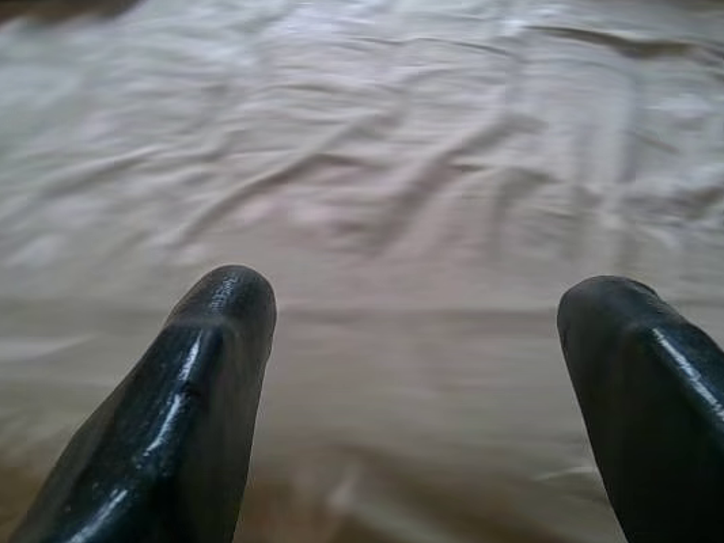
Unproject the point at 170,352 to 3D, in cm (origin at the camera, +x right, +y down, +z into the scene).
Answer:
(-2.4, 1.0, 6.9)

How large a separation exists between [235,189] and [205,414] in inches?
14.39

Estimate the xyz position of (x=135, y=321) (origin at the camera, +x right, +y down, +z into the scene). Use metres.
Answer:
(-0.134, 0.029, 0.325)

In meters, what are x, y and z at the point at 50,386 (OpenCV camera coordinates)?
(-0.166, 0.061, 0.294)

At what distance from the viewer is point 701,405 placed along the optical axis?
6.2 centimetres

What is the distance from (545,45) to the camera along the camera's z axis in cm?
65.9

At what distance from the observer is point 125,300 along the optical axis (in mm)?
334

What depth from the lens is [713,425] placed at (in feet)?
0.195

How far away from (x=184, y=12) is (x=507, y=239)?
433 mm

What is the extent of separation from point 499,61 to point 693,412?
61.4cm

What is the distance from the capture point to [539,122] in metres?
0.530

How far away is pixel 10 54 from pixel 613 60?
0.646m

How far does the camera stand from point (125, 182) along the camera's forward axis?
40.2 cm

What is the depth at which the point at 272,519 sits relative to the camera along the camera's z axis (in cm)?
27.8

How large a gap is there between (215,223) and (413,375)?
0.575ft

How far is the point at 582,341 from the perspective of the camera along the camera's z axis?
0.306 feet

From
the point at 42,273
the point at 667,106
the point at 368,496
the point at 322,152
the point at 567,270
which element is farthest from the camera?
the point at 667,106

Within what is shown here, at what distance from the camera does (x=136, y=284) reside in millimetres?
343

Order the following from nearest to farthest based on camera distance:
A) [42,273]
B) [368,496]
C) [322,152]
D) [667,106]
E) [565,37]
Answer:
[368,496], [42,273], [322,152], [667,106], [565,37]

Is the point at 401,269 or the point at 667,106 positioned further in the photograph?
the point at 667,106

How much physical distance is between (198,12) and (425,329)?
45.9 centimetres

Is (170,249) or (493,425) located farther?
(170,249)

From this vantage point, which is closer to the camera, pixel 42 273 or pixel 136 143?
pixel 42 273
